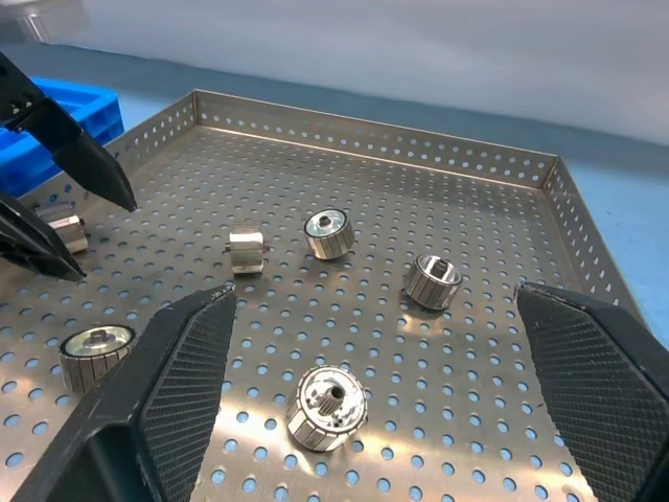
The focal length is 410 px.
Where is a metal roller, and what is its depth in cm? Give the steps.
Position in the image: (433, 281)
Endpoints: (410, 269), (455, 293)
Size in the image = √((455 - 410)² + (293 - 269)²) = 51 px
Actual size ≈ 3.3 cm
Distance = focal length × actual size / size in the image = 410 × 3.3 / 51 = 26.5 cm
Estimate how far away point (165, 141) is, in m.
0.409
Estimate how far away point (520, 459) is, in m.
0.210
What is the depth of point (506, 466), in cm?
20.6
